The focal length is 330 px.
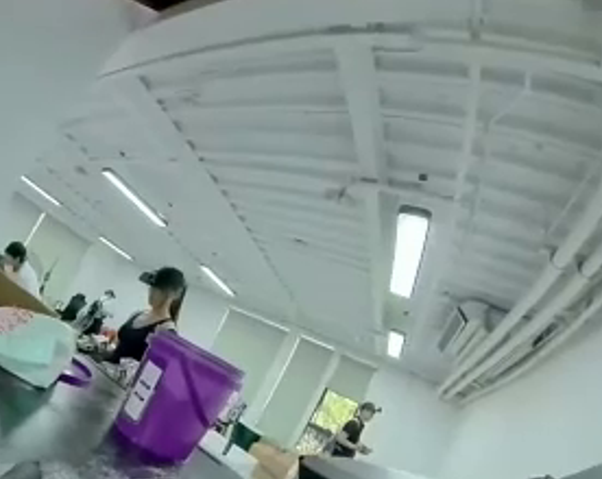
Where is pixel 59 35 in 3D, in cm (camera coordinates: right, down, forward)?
(-97.7, -100.1, 114.9)

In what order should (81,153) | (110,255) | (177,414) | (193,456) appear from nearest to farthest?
(177,414)
(193,456)
(81,153)
(110,255)

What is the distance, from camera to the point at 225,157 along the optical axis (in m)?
2.883

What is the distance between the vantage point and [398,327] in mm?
4305

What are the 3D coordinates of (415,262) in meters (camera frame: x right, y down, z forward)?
(0.816, 0.147, 2.469)

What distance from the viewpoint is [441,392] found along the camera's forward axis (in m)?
4.236

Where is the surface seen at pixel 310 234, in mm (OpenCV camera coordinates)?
(101, -56, 3494)

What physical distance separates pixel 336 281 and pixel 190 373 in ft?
12.743

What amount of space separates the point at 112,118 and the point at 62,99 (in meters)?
1.720

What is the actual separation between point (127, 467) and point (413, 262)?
2413mm

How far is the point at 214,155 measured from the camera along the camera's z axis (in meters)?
2.914

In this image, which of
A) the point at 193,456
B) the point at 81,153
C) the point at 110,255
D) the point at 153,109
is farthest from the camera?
the point at 110,255

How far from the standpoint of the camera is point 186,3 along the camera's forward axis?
1527 mm

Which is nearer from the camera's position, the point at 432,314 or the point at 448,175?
the point at 448,175

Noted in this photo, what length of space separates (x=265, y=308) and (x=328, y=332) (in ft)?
3.109

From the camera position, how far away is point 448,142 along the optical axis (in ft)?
6.565

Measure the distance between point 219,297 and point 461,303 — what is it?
3.072m

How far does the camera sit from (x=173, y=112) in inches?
99.73

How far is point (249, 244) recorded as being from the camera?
4218 mm

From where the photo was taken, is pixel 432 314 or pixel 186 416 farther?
pixel 432 314

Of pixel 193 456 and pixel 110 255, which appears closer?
pixel 193 456

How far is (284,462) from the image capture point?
384.4 centimetres

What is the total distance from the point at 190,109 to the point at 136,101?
0.439m
